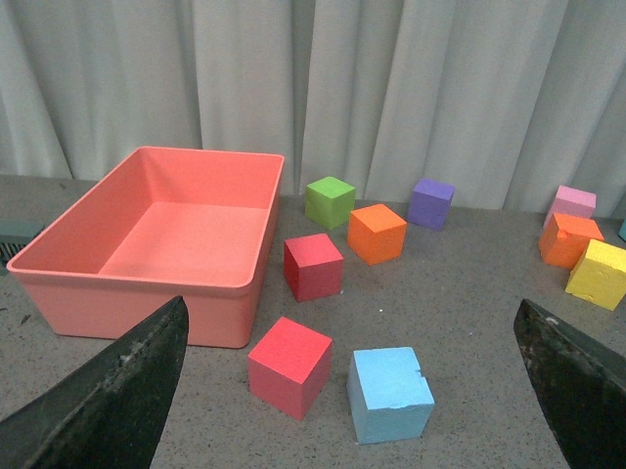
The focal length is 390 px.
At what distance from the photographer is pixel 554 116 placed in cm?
64.9

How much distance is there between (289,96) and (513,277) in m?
0.456

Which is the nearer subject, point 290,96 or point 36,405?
point 36,405

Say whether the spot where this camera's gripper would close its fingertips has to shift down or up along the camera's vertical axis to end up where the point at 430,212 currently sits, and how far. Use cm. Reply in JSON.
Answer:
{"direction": "up", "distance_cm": 6.5}

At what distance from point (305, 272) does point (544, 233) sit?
1.370ft

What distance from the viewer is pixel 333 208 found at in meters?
0.629

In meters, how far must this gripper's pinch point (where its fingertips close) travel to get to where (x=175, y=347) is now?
0.044

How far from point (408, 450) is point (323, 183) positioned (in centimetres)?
42.8

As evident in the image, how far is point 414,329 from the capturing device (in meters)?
0.475

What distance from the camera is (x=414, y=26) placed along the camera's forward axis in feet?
1.887

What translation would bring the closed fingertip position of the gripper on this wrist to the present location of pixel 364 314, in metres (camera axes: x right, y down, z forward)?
(0.056, 0.075, 0.391)

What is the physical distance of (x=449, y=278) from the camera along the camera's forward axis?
0.562 metres

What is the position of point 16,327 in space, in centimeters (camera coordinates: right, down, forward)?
(-33.8, 10.0, 44.2)

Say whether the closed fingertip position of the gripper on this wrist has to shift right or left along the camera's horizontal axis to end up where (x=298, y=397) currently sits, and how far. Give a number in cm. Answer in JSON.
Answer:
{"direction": "left", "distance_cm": 2.2}

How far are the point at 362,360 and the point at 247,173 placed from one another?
1.330 ft

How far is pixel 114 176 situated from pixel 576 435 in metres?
0.604

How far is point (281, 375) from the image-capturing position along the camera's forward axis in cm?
34.5

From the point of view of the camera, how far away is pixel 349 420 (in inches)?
14.64

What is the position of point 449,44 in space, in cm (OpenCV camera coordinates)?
(21.5, -30.7, 60.7)

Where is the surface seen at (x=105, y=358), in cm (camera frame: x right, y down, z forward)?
(-3.9, 2.2, 7.3)

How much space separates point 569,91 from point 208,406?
69.8cm

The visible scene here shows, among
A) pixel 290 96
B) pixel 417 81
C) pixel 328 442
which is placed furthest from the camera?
pixel 290 96

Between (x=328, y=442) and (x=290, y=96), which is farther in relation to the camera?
(x=290, y=96)

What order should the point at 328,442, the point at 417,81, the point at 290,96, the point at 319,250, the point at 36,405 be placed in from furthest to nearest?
the point at 290,96 > the point at 417,81 > the point at 319,250 > the point at 328,442 > the point at 36,405

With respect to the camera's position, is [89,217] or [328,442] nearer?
[328,442]

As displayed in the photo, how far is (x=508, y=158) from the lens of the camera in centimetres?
68.2

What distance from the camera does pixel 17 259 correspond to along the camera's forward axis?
38.0cm
